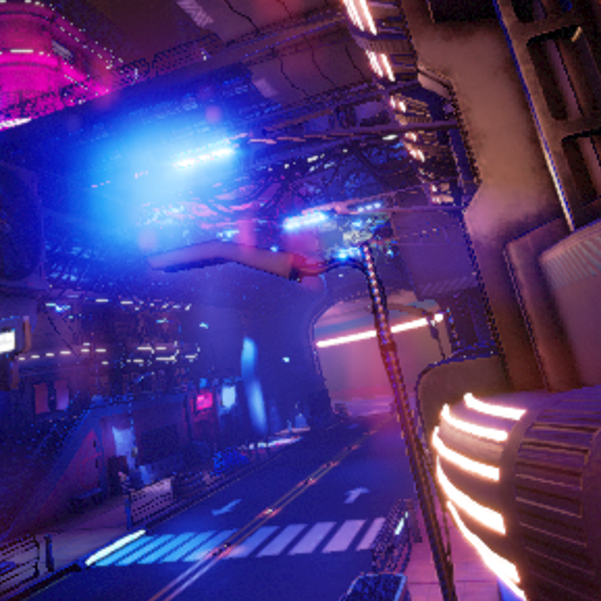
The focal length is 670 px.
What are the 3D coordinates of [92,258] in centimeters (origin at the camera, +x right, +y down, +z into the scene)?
(-965, -195, 2974)

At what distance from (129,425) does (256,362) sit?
20368mm

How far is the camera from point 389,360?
17.3ft

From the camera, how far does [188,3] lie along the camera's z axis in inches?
506

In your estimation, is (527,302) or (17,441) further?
(17,441)

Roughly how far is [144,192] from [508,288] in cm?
2929

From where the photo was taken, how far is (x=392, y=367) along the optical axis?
5.26 meters

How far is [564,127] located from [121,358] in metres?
51.4

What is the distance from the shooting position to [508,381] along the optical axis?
163 inches

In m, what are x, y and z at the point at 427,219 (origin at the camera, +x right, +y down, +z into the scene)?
(5.60, -4.00, 31.99)

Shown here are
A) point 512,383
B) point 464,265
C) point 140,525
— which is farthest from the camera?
point 464,265

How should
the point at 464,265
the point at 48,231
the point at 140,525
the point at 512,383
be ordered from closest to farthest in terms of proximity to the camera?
the point at 512,383 < the point at 48,231 < the point at 140,525 < the point at 464,265

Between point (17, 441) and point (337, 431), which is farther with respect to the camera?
point (337, 431)

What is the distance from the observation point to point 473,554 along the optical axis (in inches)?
754

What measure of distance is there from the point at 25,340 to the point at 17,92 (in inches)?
1430

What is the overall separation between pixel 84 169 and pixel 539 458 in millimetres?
33899

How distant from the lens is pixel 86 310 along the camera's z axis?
49.8 m

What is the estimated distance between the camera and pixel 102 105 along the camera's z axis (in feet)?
99.0

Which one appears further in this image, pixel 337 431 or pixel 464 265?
pixel 337 431

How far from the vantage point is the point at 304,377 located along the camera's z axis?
6558 centimetres

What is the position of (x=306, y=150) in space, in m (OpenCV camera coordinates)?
(0.18, -6.82, 29.59)

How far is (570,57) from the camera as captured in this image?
12.1 ft

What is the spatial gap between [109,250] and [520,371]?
27881mm
